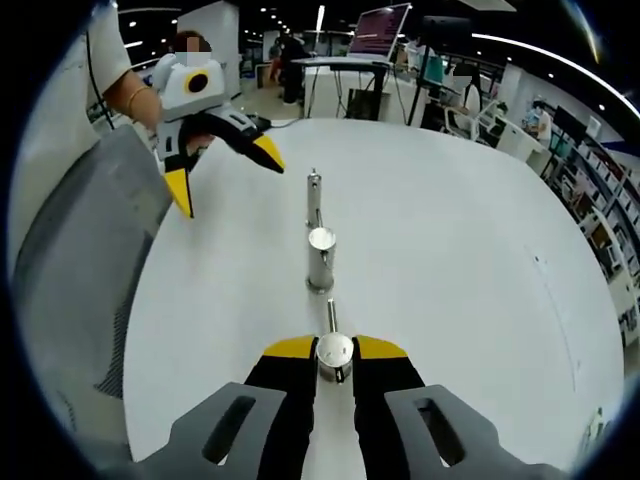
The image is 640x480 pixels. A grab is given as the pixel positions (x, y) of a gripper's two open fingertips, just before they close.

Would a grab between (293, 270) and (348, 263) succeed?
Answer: Yes

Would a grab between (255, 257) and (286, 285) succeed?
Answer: No

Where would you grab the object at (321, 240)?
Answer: [[302, 277], [340, 251]]

